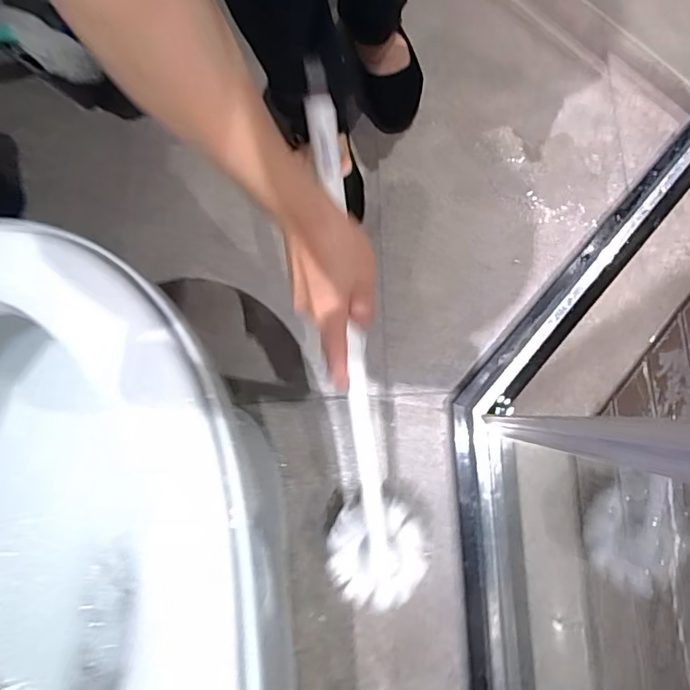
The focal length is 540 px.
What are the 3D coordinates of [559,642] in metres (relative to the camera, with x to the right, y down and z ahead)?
(0.264, 0.351, 0.662)

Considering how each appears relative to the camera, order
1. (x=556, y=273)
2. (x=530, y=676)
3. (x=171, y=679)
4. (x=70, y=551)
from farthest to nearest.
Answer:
(x=556, y=273)
(x=530, y=676)
(x=70, y=551)
(x=171, y=679)

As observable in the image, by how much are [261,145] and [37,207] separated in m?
0.638

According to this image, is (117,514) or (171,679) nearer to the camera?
(171,679)

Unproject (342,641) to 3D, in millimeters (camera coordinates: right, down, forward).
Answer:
(6, 360, 721)

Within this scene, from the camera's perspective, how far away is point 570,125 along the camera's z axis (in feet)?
2.531

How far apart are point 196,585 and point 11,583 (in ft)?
0.967

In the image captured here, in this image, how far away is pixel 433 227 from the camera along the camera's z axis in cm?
76.6

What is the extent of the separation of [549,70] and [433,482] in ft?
2.159

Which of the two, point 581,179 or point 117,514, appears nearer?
point 117,514

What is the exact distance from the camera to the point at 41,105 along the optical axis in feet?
2.879

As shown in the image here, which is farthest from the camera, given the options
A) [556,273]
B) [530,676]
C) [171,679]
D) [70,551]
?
[556,273]

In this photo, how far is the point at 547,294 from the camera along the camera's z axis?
2.382 feet

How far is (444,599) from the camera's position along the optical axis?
717 millimetres

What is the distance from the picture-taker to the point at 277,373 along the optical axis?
0.785m

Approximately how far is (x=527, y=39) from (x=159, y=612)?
0.884 meters

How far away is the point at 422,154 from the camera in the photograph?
78.2 cm

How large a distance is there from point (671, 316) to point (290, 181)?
23.67 inches

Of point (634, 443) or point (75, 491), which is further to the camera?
point (634, 443)

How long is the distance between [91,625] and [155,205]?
1.735 feet

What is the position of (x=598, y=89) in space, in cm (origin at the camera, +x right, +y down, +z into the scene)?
(40.9, -41.2, 77.8)

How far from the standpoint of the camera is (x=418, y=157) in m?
0.781

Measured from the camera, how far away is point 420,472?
73.4cm
